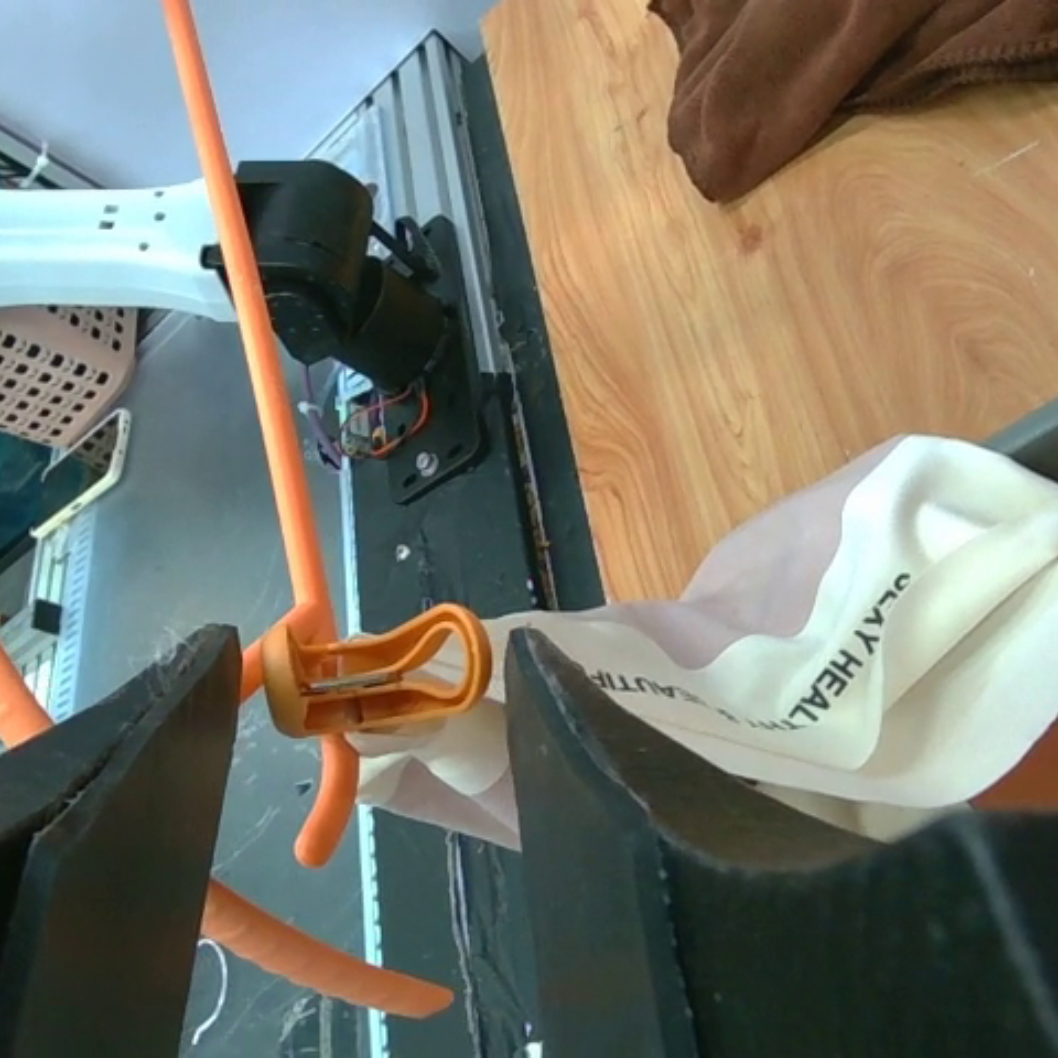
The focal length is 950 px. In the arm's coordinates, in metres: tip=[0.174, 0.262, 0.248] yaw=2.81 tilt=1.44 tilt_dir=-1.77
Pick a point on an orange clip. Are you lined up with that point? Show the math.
Orange clip: at (338, 684)
Going straight down, the gripper lands at: (403, 659)
Error right in the image: about -0.009 m
Error up in the image: about -0.003 m
Image right, in the arm's axes = (cos(yaw), sin(yaw)) = (cos(2.81), sin(2.81)) = (-0.946, 0.326)
Image up, in the arm's axes = (-sin(yaw), cos(yaw)) = (-0.326, -0.946)
Move = error right * image right + error up * image up = -0.009 * (-0.946, 0.326) + (-0.003) * (-0.326, -0.946) = (0.009, 0.000) m
Goal = tip + move = (0.174, 0.262) + (0.009, 0.000) = (0.183, 0.262) m
Distance to move = sqrt(0.009^2 + 0.000^2) = 0.009 m
Lined up (within 0.02 m)? 0.009 < 0.02, so yes
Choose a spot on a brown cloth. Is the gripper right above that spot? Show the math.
Brown cloth: at (792, 65)
Going straight down, the gripper lands at: (403, 659)
Error right in the image: about 0.039 m
Error up in the image: about 0.321 m
Image right, in the arm's axes = (cos(yaw), sin(yaw)) = (cos(2.81), sin(2.81)) = (-0.946, 0.326)
Image up, in the arm's axes = (-sin(yaw), cos(yaw)) = (-0.326, -0.946)
Move = error right * image right + error up * image up = 0.039 * (-0.946, 0.326) + 0.321 * (-0.326, -0.946) = (-0.142, -0.291) m
Goal = tip + move = (0.174, 0.262) + (-0.142, -0.291) = (0.032, -0.029) m
Distance to move = sqrt((-0.142)^2 + (-0.291)^2) = 0.324 m
Lined up (within 0.02 m)? 0.324 >= 0.02, so no
